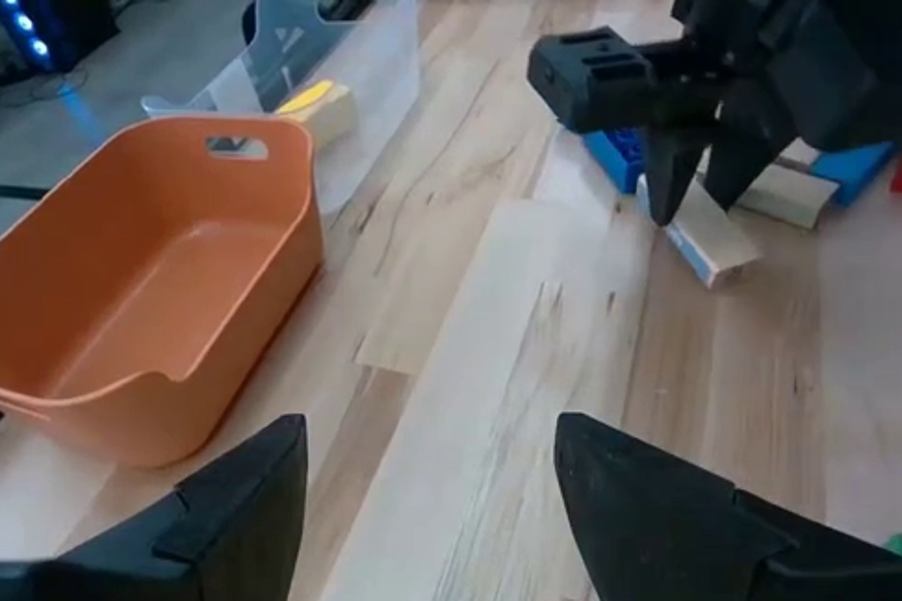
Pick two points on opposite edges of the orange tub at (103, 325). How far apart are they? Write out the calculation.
Physical size ~ 15.4 cm
Edges: (41, 202), (265, 345)
Size in the image = sqrt((265 - 41)**2 + (345 - 202)**2) = 266 px
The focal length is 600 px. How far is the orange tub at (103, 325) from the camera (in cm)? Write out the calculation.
Depth = focal length * physical size / size in the image = 600 * 15.4 / 266 = 34.7 cm
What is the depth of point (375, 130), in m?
0.452
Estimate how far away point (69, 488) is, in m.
0.304
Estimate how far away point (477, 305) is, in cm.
33.0
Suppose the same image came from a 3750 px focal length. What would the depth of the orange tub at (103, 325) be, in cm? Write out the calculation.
Depth = focal length * physical size / size in the image = 3750 * 15.4 / 266 = 217.1 cm
